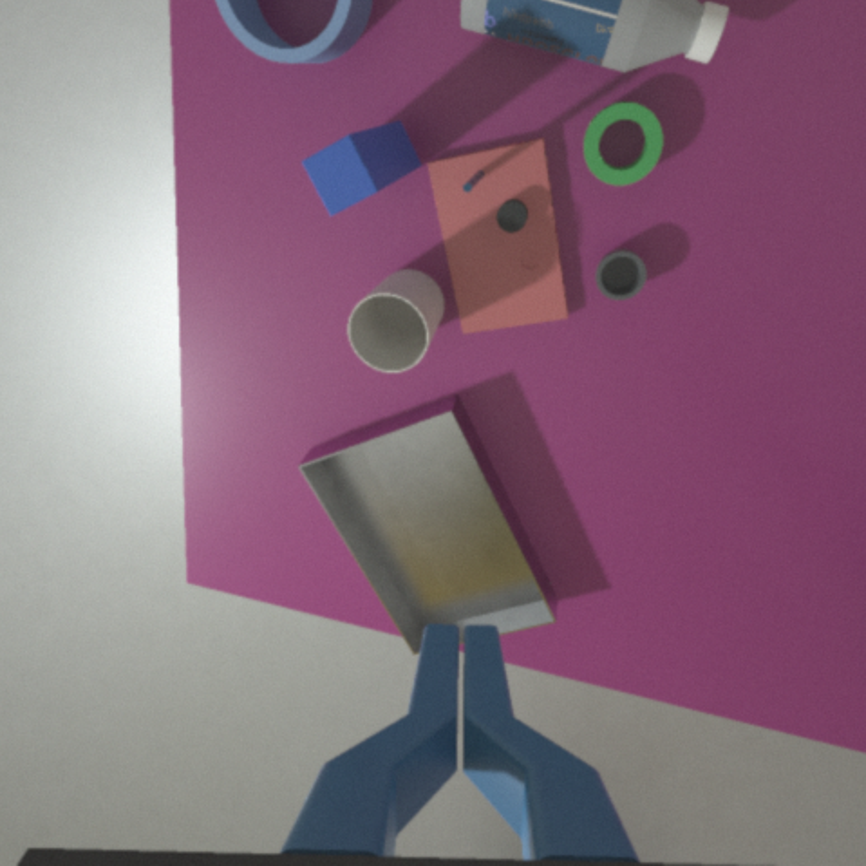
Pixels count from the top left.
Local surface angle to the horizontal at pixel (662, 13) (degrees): 31
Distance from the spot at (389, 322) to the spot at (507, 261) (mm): 111
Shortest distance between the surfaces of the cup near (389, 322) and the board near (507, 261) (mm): 11
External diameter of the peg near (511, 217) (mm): 22
